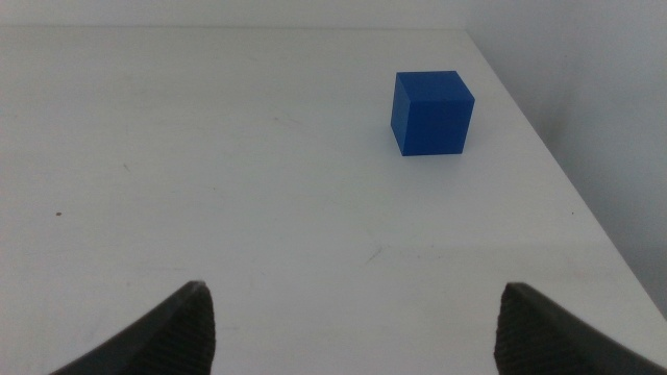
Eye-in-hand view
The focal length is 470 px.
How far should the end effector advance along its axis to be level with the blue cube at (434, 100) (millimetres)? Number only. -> 254
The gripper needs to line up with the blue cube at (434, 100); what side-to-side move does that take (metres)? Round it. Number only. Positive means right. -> 0.07
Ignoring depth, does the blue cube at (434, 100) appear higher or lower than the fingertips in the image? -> higher
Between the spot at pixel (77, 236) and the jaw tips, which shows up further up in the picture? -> the spot at pixel (77, 236)
